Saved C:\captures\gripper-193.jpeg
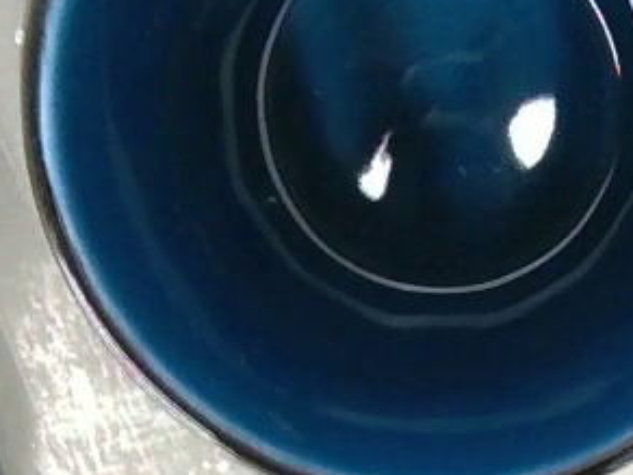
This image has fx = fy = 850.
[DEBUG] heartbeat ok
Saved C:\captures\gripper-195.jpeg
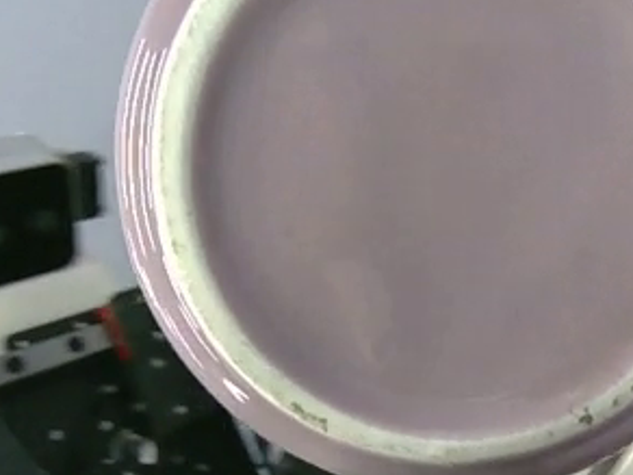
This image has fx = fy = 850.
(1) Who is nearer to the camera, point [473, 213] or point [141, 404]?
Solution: I'd say point [473, 213].
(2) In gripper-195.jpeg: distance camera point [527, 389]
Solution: Somewhere near 9.8 cm.
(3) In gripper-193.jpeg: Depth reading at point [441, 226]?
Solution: Roughly 15.6 cm.
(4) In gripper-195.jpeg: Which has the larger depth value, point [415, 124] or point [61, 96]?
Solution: Point [61, 96] is deeper.
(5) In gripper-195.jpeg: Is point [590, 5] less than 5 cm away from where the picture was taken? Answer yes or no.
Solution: no
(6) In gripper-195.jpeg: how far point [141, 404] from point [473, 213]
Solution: ~21.3 cm
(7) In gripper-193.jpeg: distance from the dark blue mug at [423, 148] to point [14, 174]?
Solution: 9.1 cm
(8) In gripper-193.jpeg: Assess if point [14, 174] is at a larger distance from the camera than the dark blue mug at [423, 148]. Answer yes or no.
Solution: yes
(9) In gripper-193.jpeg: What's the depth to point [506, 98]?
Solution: Depth: 15.3 cm.
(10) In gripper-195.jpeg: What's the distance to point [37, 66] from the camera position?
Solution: Looks like 69.1 cm.
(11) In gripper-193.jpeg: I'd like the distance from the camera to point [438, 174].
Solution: Estimated at 15.7 cm.
